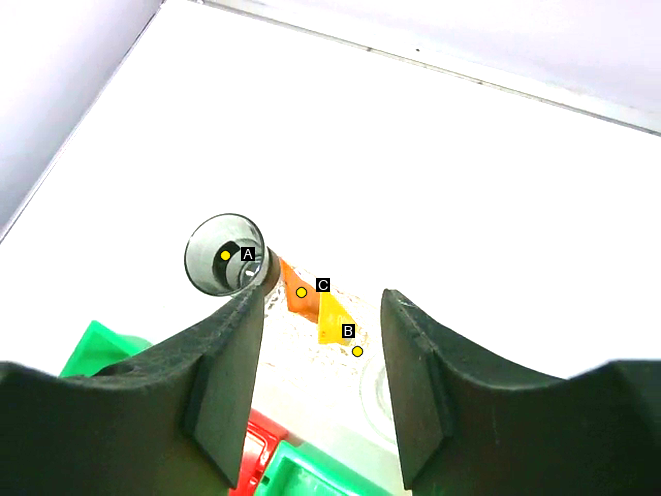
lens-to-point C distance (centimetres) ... 34.2
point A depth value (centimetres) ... 44.7
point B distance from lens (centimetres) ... 44.4
